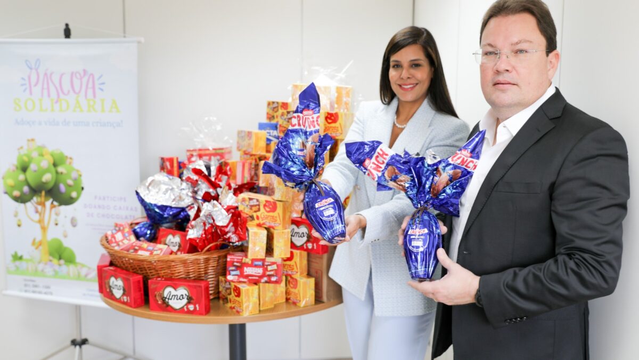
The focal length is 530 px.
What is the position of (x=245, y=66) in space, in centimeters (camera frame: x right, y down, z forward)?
(-46, -71, 329)

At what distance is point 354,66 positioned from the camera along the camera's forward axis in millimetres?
3285

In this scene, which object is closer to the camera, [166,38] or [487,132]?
[487,132]

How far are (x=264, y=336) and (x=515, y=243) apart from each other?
254cm

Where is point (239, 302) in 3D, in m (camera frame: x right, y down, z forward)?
(-0.29, 0.45, 1.93)

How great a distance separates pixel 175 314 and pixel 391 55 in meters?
1.24

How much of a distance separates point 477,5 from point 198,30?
5.59 feet

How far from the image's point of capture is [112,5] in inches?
126

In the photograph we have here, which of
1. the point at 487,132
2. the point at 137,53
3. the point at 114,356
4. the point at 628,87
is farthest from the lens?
the point at 114,356

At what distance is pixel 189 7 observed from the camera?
3223mm

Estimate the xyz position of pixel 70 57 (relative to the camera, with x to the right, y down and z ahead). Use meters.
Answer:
(-1.37, -0.67, 2.91)

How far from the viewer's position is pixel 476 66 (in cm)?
238

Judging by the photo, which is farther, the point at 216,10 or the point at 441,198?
the point at 216,10

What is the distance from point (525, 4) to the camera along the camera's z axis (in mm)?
1329

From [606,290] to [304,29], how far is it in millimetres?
2513

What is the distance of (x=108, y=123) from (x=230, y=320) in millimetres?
1535

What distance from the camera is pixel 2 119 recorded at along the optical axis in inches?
117

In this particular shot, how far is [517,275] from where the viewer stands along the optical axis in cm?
125

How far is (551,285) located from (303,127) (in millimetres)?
837

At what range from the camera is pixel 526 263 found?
1313 millimetres

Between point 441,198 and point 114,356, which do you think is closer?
point 441,198

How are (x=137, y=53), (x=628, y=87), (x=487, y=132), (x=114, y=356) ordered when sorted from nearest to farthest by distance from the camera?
(x=628, y=87), (x=487, y=132), (x=137, y=53), (x=114, y=356)

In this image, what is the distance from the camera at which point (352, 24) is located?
10.8 feet
